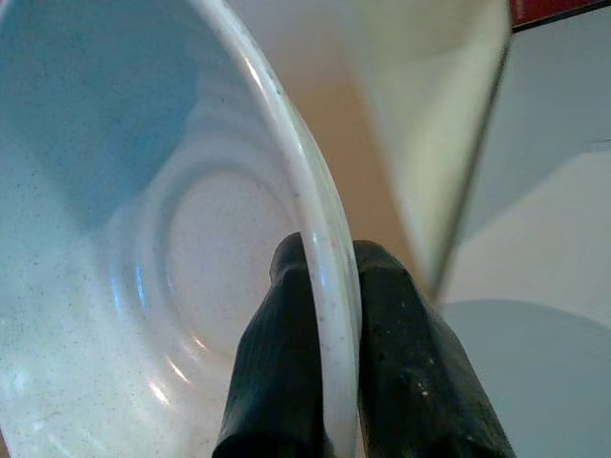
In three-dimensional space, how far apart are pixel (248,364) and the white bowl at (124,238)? They're about 10.6 centimeters apart.
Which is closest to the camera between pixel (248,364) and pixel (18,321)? Pixel (248,364), I think.
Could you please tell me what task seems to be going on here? Gripping a dish by its rim
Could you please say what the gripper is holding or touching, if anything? The gripper is holding the rim of a white, speckled bowl-like dish.
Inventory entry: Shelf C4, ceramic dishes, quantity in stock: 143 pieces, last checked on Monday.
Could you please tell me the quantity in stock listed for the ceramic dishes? 143 pieces
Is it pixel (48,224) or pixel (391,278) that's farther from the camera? Probably pixel (48,224).
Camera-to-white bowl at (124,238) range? It's roughly 14.7 centimeters from the lens.
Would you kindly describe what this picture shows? A close-up view shows black gripper fingers on either side of the rim of a shiny, speckled white bowl-like dish, with blurry tan and pale surfaces behind it.
